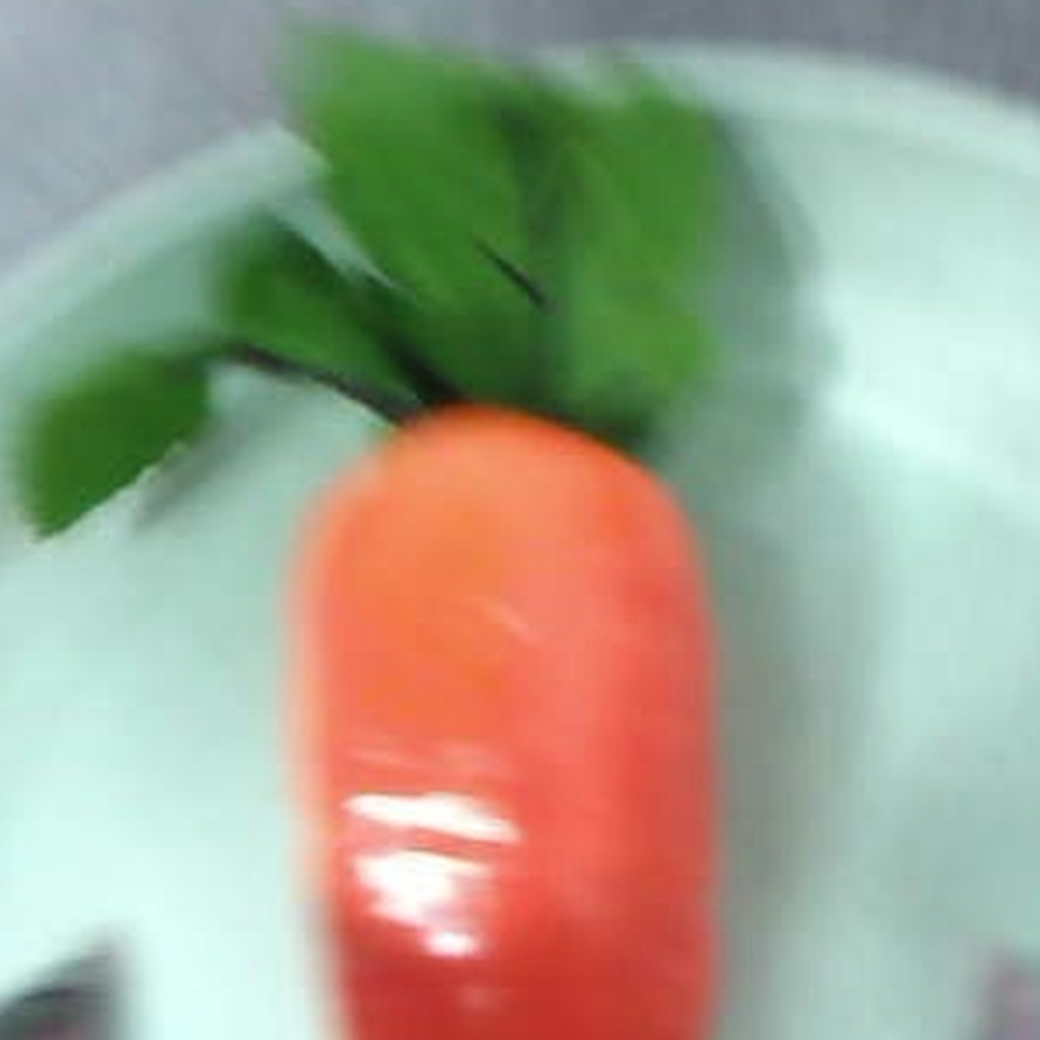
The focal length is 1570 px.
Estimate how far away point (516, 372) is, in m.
0.152
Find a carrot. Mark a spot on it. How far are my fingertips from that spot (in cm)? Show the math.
Where the fingertips would meet: at (555, 979), depth ≈ 13.4 cm
Carrot: at (502, 625), depth ≈ 13.8 cm
Ahead = object depth − fingertip depth = 13.8 − 13.4 = 0.4 cm
Right of the fingertips ≈ -0.5 cm
Down from the fingertips ≈ -3.0 cm
Distance = √(ahead² + right² + down²) = √(0.4² + (-0.5)² + (-3.0)²) = 3.1 cm
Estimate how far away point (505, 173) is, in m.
0.148
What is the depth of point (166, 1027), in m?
0.177
